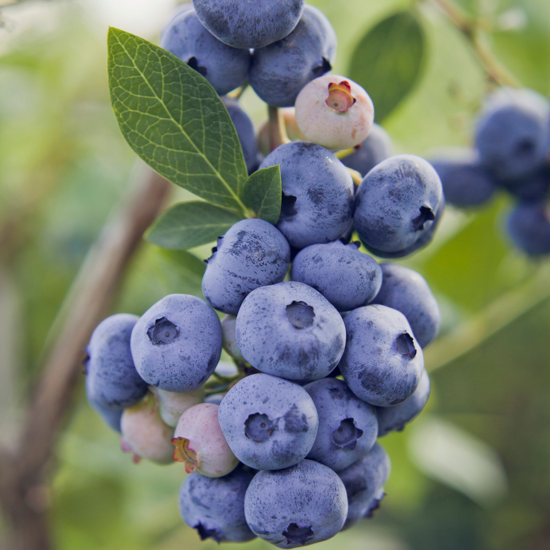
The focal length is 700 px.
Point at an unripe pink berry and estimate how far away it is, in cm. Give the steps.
Pixel: (334, 112)
Opposite edges: (298, 96), (371, 128)
Span in pixels = √((371 - 298)² + (128 - 96)²) = 80 px
Physical span ≈ 1.3 cm
Depth = focal length × physical span / span in pixels = 700 × 1.3 / 80 = 11.4 cm
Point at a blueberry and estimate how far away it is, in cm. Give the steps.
Pixel: (290, 332)
Opposite edges: (239, 311), (342, 352)
Span in pixels = √((342 - 239)² + (352 - 311)²) = 111 px
Physical span ≈ 1.6 cm
Depth = focal length × physical span / span in pixels = 700 × 1.6 / 111 = 10.1 cm
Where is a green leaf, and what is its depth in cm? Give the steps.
Pixel: (175, 120)
Opposite edges: (109, 30), (243, 209)
Span in pixels = √((243 - 109)² + (209 - 30)²) = 224 px
Physical span ≈ 3.6 cm
Depth = focal length × physical span / span in pixels = 700 × 3.6 / 224 = 11.2 cm
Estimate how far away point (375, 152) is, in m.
0.129
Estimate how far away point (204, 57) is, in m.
0.116
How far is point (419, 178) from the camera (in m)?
0.113
